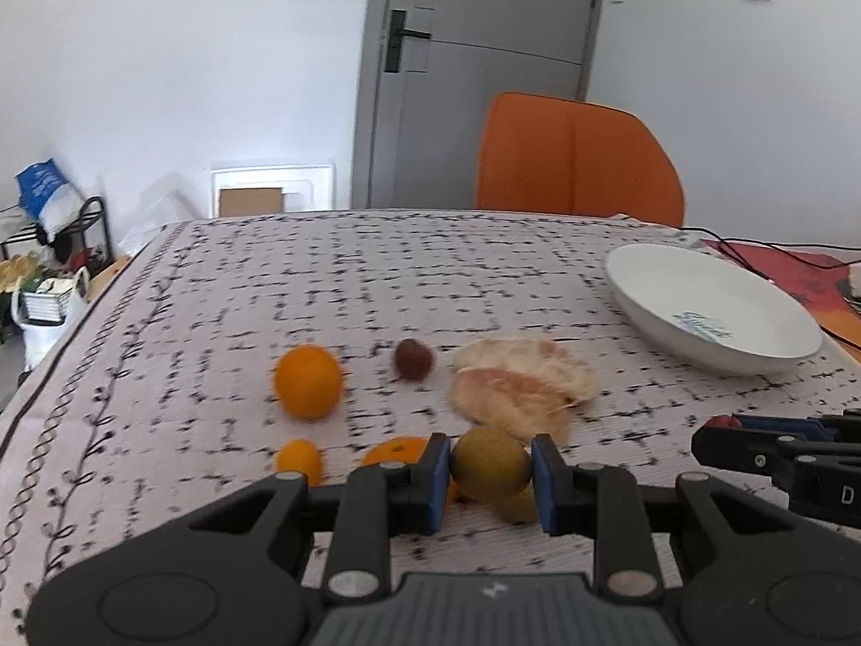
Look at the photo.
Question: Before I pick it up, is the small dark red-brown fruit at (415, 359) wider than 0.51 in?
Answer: Yes

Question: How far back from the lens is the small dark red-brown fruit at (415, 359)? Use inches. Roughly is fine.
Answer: 11 in

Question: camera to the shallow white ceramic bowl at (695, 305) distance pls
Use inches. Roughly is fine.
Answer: 16 in

